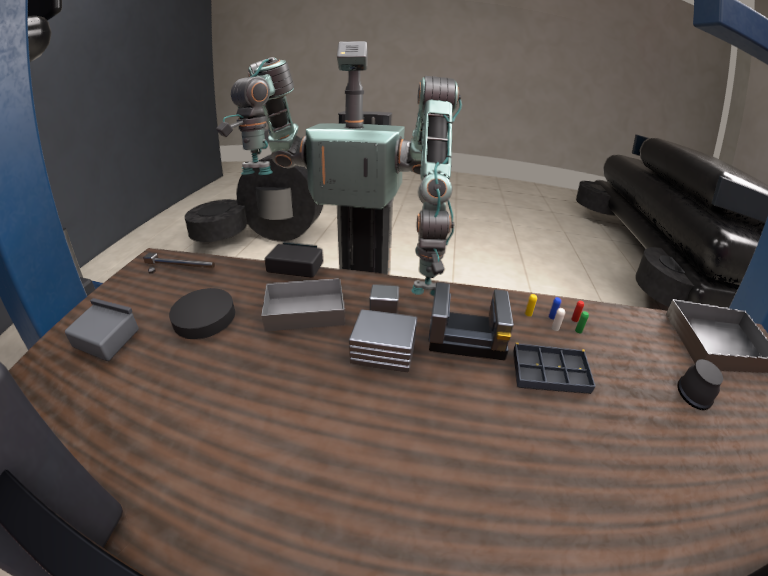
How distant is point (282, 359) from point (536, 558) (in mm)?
641

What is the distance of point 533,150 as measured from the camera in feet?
20.393

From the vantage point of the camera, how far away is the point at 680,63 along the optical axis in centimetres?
449.3

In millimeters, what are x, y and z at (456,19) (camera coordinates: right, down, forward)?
(1261, -4669, 5201)

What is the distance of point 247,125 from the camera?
71.2 centimetres

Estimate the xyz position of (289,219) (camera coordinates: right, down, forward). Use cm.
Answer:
(-80.9, -58.7, 307.4)

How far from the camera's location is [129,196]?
10.909ft

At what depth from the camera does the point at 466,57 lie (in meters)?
5.555

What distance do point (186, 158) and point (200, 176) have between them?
1.343 ft

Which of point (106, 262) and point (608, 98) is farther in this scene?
point (608, 98)

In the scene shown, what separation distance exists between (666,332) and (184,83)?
5198mm

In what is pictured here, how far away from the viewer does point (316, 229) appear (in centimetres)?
344.0

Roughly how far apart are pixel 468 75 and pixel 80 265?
6423 mm

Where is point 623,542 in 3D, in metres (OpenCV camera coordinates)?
(0.397, 0.422, 0.422)

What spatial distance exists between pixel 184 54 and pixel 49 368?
4.569 m

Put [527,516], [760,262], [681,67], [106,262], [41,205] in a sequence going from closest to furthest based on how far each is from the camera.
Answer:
1. [527,516]
2. [41,205]
3. [760,262]
4. [106,262]
5. [681,67]

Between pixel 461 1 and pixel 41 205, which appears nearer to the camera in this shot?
pixel 41 205

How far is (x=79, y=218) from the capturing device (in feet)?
8.808

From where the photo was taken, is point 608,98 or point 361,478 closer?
point 361,478

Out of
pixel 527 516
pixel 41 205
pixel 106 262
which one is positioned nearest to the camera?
pixel 527 516

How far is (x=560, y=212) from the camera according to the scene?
4140mm

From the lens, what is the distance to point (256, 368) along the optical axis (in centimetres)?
76.8

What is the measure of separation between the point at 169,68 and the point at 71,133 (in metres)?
1.627
